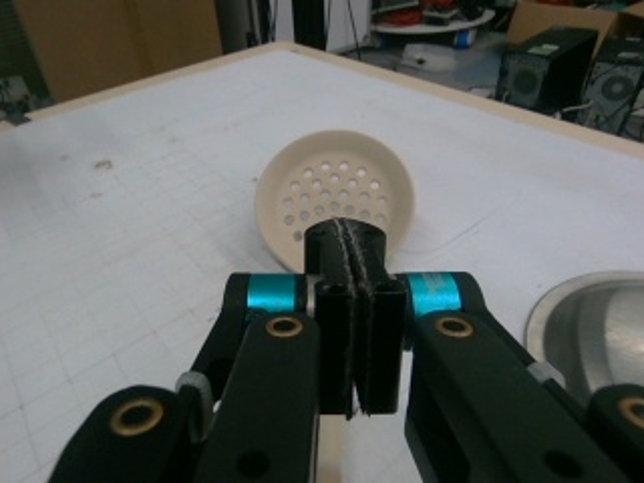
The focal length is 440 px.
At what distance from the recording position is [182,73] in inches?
24.10

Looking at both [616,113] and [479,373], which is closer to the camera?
[479,373]

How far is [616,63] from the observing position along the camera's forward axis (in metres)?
1.427

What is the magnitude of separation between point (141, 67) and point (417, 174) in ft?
5.636

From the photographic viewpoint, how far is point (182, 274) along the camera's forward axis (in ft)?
0.913

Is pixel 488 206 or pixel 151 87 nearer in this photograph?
pixel 488 206

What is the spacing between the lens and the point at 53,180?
38.6 cm

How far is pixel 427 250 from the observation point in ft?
0.939

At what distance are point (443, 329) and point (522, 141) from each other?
374 millimetres

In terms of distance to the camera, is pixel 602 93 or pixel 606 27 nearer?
pixel 602 93

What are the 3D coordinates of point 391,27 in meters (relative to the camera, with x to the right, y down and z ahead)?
(0.403, -1.256, 2.578)

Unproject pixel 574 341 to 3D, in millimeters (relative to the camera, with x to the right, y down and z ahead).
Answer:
(124, 49, 222)

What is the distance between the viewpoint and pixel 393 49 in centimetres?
263.5

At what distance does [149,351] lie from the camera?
23.3 cm

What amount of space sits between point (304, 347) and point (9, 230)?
0.360 m

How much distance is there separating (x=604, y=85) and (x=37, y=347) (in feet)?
5.686

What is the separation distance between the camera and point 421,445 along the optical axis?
70mm

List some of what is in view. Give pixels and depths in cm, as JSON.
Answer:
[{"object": "spoon bowl", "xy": [624, 323], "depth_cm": 22.7}]
